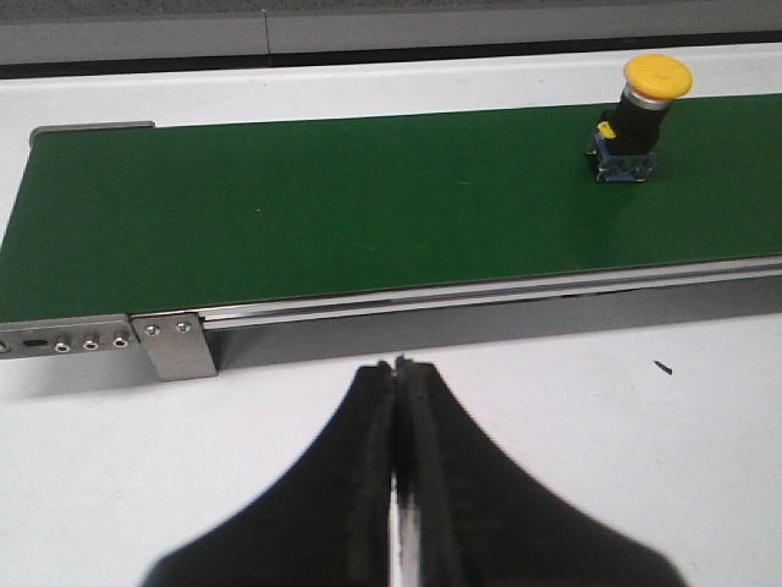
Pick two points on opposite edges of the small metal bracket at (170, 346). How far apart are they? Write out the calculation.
Real size ≈ 3.5 cm
Endpoints: (147, 355), (203, 336)
Size in the image = sqrt((203 - 147)^2 + (355 - 336)^2) = 59 px
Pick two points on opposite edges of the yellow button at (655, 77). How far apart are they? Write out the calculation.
Real size ≈ 3.7 cm
Endpoints: (626, 77), (692, 77)
Size in the image = 692 - 626 = 66 px
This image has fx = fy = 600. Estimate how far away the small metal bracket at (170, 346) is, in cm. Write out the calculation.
Distance = focal length * real size / size in the image = 600 * 3.5 / 59 = 35.6 cm
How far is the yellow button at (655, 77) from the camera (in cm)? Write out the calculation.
Distance = focal length * real size / size in the image = 600 * 3.7 / 66 = 33.6 cm
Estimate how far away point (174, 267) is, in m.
0.336
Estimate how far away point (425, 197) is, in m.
0.380
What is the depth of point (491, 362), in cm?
39.2
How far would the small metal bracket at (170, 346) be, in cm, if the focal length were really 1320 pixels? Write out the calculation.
Distance = focal length * real size / size in the image = 1320 * 3.5 / 59 = 78.3 cm
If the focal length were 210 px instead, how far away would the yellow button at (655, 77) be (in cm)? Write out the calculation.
Distance = focal length * real size / size in the image = 210 * 3.7 / 66 = 11.8 cm
